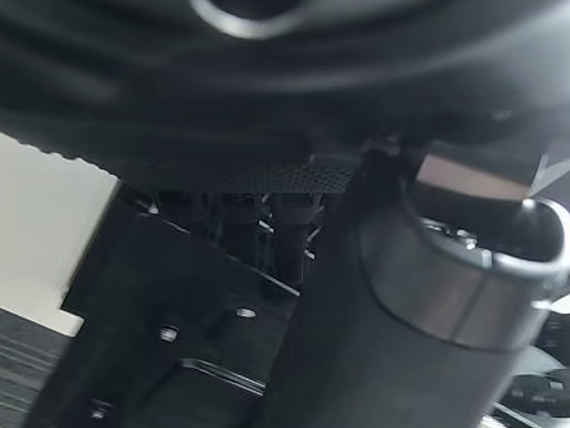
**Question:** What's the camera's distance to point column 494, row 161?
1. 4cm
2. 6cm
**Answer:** 2

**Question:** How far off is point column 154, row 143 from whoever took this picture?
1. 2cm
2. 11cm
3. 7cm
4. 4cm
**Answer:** 3

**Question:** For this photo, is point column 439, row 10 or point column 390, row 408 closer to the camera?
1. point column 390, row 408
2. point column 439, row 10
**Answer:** 2

